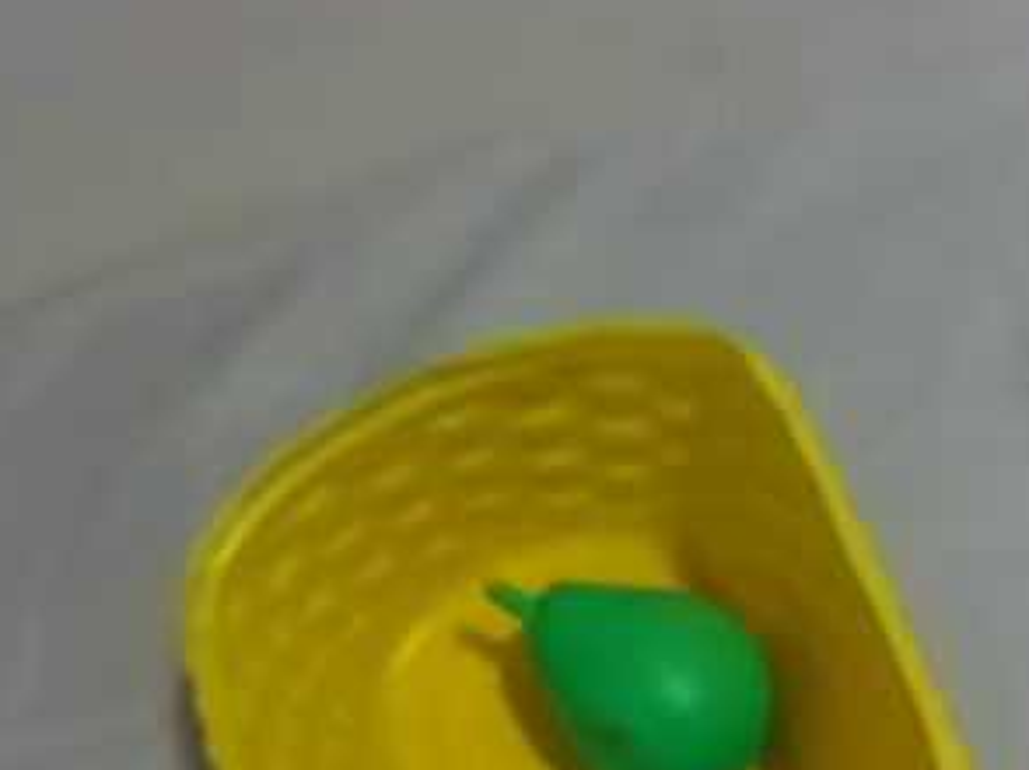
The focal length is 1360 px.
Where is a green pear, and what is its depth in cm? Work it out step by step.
Position in the image: (649, 684)
Edges: (540, 694), (771, 694)
Size in pixels = 771 − 540 = 231 px
Physical size ≈ 7.6 cm
Depth = focal length × physical size / size in pixels = 1360 × 7.6 / 231 = 44.7 cm
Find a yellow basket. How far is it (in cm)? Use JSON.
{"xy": [869, 694], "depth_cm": 36.9}
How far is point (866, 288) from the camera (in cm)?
52.7
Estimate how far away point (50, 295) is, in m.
0.630
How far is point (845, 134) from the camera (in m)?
0.560
